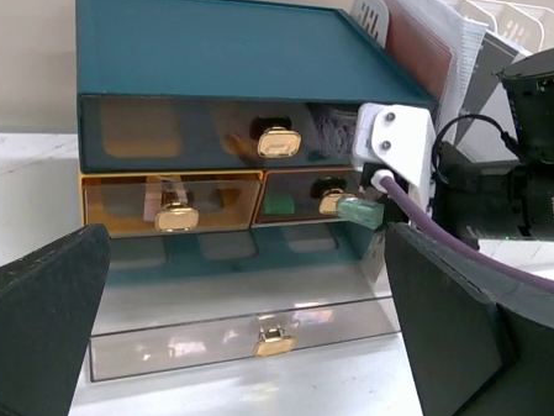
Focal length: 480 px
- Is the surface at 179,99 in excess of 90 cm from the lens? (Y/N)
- N.
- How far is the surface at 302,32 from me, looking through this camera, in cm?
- Roughly 52.5 cm.
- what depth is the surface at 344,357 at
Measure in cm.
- Roughly 50.4 cm.
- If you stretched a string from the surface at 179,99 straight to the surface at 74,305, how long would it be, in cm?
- Roughly 27.6 cm.
